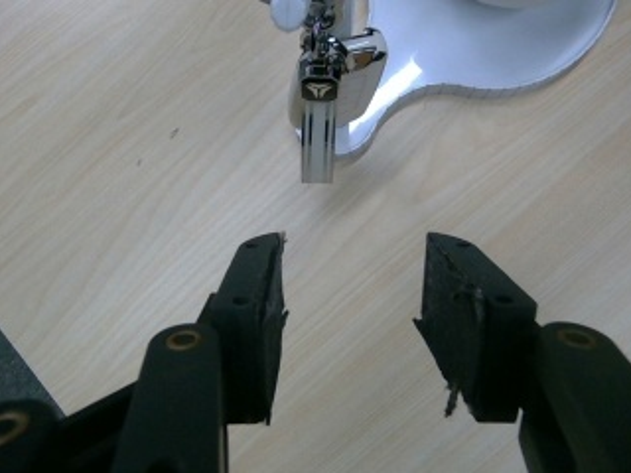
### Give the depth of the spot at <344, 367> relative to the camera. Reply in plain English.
Relative to the camera, the spot at <344, 367> sits at a depth of 29.1 centimetres.

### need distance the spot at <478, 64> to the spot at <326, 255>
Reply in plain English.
The distance separating the spot at <478, 64> and the spot at <326, 255> is roughly 16.4 centimetres.

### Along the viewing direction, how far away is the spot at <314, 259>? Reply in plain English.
The spot at <314, 259> appears at a camera distance of 29.7 centimetres.

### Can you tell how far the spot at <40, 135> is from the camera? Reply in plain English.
The spot at <40, 135> has a depth from the camera of 31.5 centimetres.

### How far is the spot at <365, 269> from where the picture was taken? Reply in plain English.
The camera is separated from the spot at <365, 269> by 29.4 centimetres.

